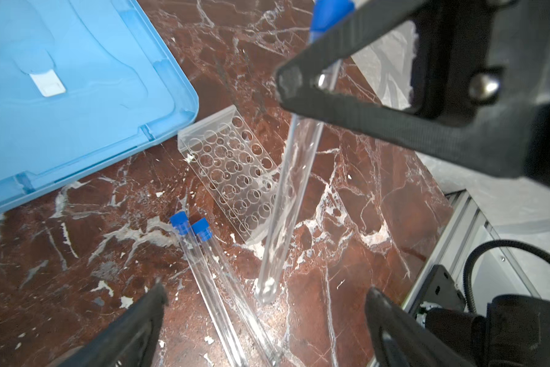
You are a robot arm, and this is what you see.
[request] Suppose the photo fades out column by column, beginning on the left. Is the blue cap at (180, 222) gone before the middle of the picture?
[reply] Yes
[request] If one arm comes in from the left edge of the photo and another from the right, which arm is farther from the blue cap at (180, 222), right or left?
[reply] Right
